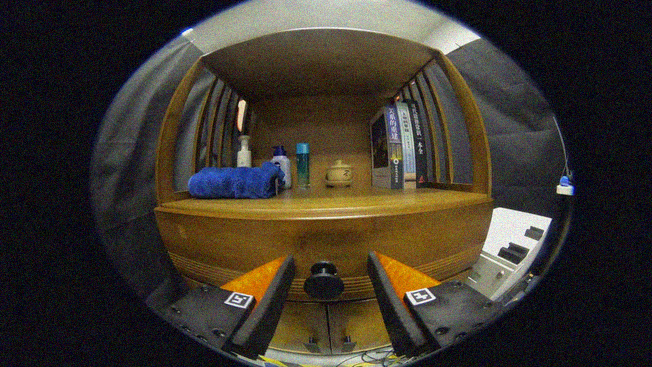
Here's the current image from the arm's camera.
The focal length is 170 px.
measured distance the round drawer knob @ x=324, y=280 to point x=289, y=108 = 64.2 centimetres
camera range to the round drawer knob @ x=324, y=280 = 13.0 centimetres
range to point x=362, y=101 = 55.0 centimetres
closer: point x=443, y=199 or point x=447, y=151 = point x=443, y=199
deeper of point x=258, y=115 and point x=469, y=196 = point x=258, y=115
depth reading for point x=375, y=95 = 54.8 centimetres
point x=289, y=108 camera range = 56.1 centimetres
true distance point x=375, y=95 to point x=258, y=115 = 47.6 centimetres
